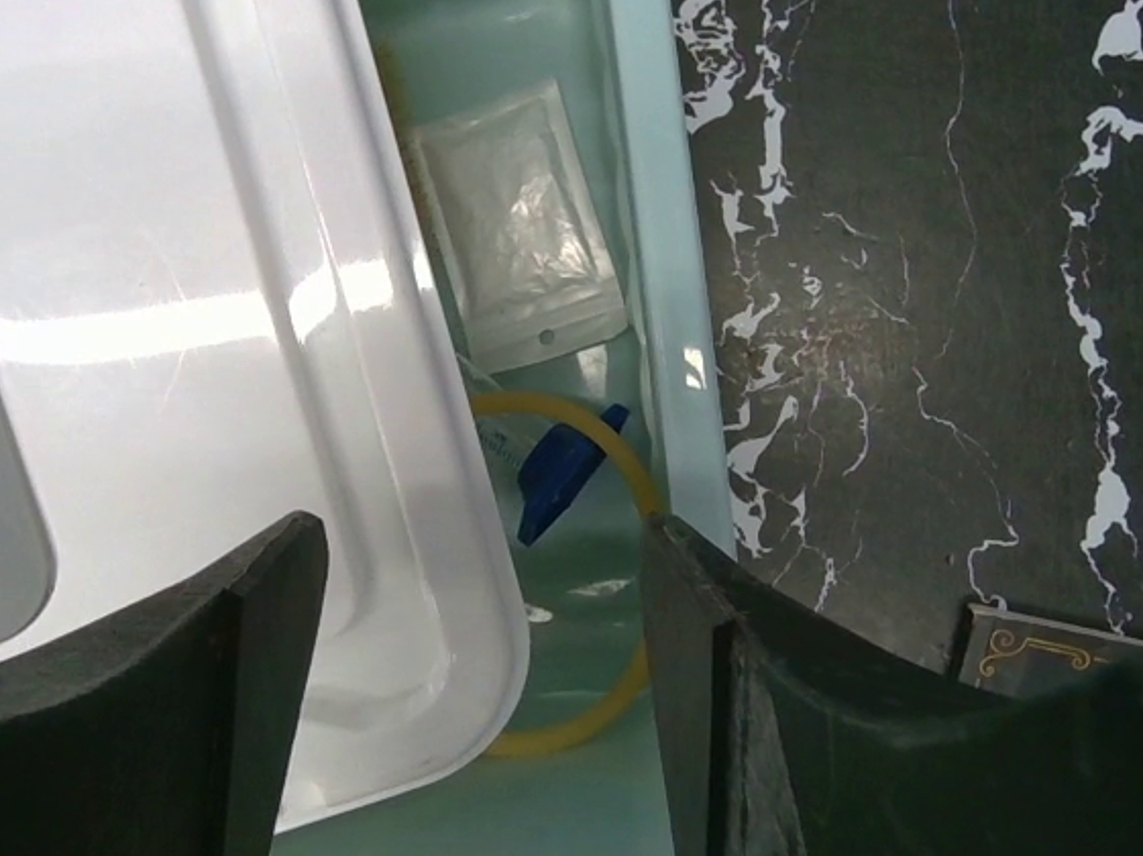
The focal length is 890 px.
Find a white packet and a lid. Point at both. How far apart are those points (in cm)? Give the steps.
White packet: at (530, 274), depth ≈ 32.2 cm
Lid: at (49, 325), depth ≈ 18.6 cm
Difference across the image ≈ 10.9 cm
Depth difference = 32.2 - 18.6 = 13.6 cm
Total distance = sqrt(difference across the image^2 + depth difference^2) = sqrt(10.9^2 + 13.6^2) = 17.4 cm
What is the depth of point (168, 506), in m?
0.188
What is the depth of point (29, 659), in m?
0.085
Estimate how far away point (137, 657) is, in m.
0.083
